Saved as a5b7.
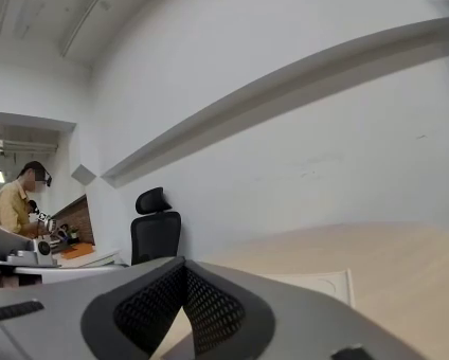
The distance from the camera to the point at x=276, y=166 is 32.8 inches.
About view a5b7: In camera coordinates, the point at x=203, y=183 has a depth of 39.1 inches.
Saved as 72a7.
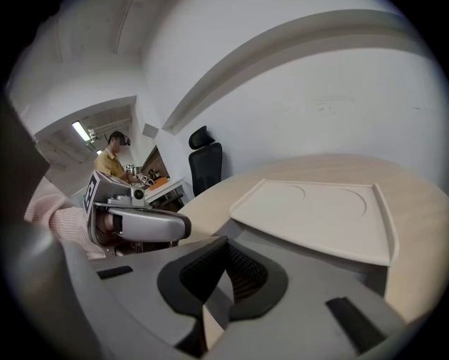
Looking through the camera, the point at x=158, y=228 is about 3.8 inches away.
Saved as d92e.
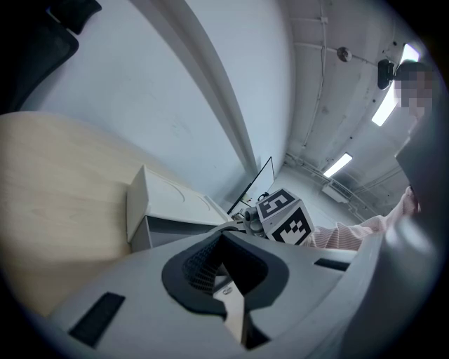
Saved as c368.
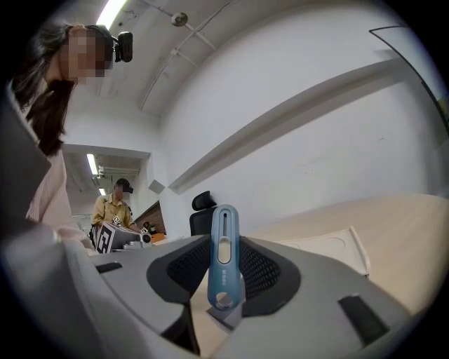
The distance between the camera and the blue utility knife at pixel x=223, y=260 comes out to 3.7 inches.
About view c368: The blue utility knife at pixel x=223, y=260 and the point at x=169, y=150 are 67.1 inches apart.
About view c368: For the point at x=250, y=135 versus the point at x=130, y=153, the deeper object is the point at x=130, y=153.
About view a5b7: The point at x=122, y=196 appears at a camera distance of 52.1 inches.
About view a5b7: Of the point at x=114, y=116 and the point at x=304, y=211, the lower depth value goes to the point at x=304, y=211.
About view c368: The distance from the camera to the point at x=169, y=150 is 57.8 inches.
